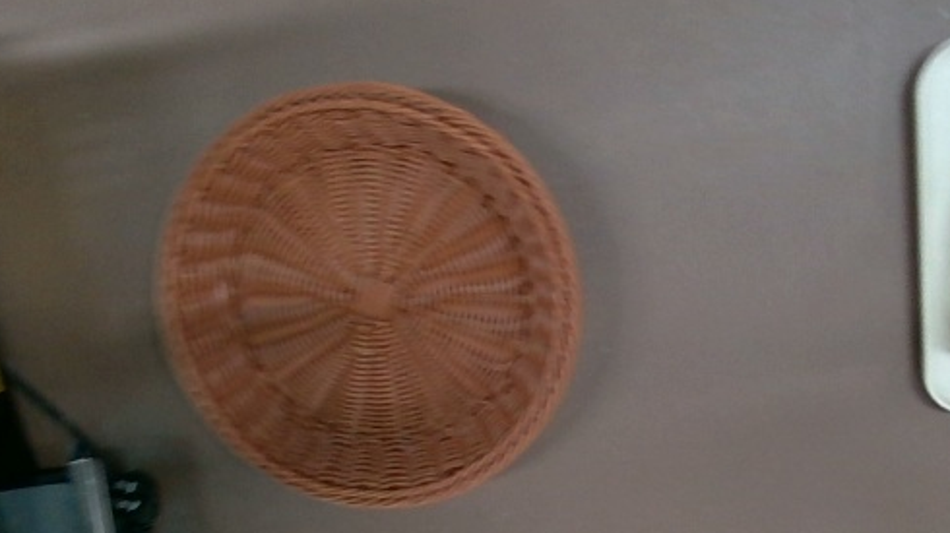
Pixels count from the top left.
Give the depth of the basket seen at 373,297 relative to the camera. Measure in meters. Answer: 0.55
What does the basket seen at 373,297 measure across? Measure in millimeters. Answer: 294
